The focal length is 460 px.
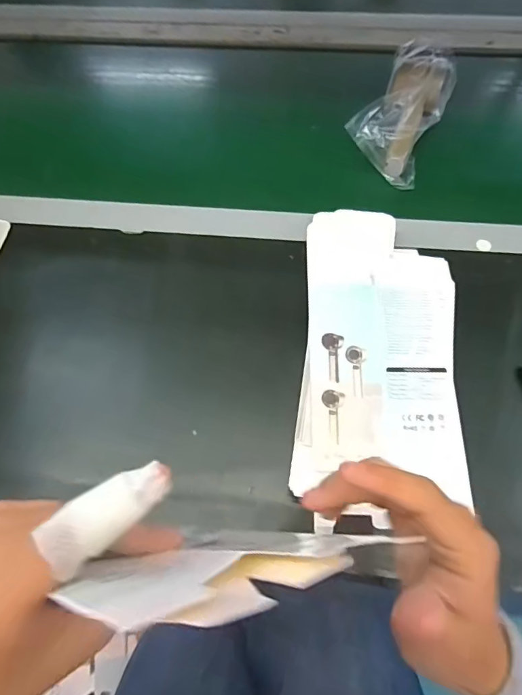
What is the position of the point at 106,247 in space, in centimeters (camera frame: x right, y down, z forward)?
(-16.8, -11.0, 49.5)

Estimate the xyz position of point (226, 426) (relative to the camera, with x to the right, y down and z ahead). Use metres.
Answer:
(-0.031, 0.069, 0.424)

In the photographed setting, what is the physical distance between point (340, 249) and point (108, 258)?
247mm

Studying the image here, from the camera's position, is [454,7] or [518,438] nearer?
[518,438]

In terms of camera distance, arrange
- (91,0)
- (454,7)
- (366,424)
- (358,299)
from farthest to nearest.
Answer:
(454,7)
(91,0)
(358,299)
(366,424)

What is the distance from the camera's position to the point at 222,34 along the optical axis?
63.2 centimetres

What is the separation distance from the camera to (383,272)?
0.419 m

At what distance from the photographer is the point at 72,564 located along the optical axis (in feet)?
0.545

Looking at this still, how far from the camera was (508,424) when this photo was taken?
406 mm

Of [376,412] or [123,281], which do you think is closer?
[376,412]

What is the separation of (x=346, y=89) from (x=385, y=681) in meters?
0.791

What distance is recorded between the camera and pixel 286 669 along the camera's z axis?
440mm

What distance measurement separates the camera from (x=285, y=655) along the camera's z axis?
0.441 m

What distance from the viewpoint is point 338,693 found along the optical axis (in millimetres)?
424

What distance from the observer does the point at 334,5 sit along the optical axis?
831 millimetres

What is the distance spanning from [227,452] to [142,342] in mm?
133

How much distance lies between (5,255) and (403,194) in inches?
18.28

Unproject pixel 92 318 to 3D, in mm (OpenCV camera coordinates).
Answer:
(-169, -31, 463)

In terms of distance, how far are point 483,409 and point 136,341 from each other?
1.067ft

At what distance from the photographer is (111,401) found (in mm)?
419

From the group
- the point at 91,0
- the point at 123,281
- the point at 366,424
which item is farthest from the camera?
the point at 91,0

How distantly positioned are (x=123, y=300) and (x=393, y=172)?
0.333 metres
